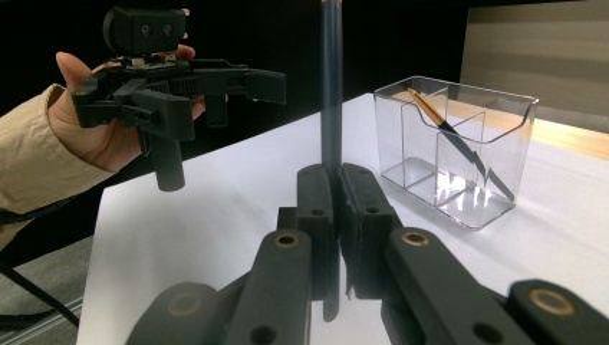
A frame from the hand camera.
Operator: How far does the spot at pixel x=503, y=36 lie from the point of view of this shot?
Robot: Around 52.5 inches.
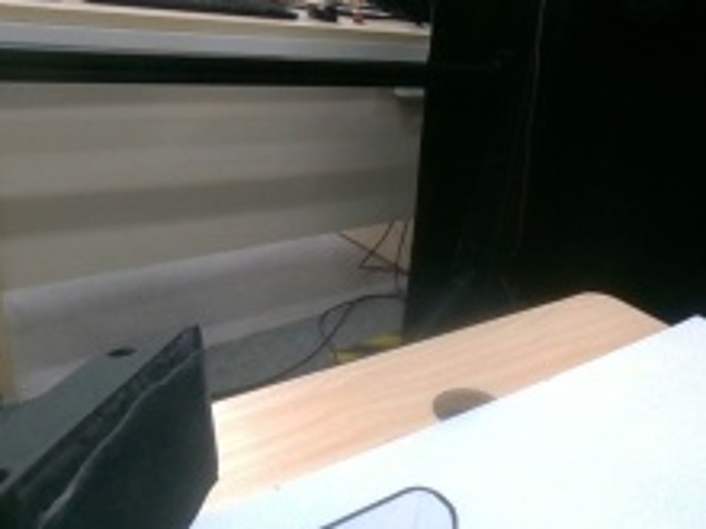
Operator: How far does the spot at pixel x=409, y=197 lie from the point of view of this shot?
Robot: Around 76.4 inches.
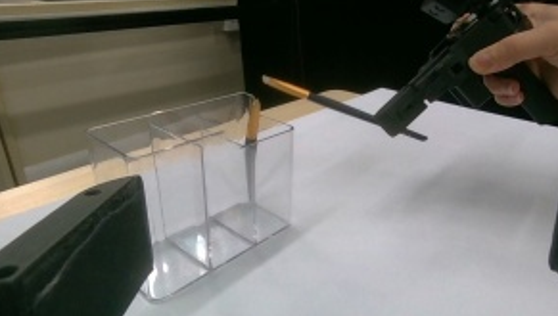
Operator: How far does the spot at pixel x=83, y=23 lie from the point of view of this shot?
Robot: Around 41.2 inches.
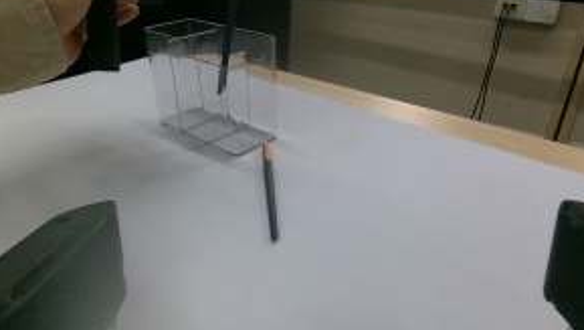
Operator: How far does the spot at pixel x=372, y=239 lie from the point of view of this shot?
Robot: Around 12.0 inches.
